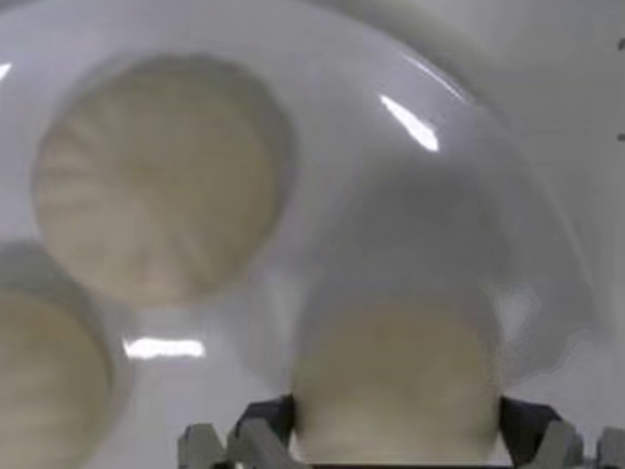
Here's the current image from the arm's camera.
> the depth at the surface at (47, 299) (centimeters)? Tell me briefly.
It's 23.0 cm away.
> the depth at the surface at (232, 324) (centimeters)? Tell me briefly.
It's 23.6 cm away.
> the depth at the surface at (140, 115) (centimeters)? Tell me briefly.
It's 20.8 cm away.
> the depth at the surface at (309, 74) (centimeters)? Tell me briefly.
It's 23.0 cm away.
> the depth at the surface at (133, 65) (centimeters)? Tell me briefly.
It's 22.8 cm away.
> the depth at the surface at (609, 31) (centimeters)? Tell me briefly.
It's 24.9 cm away.
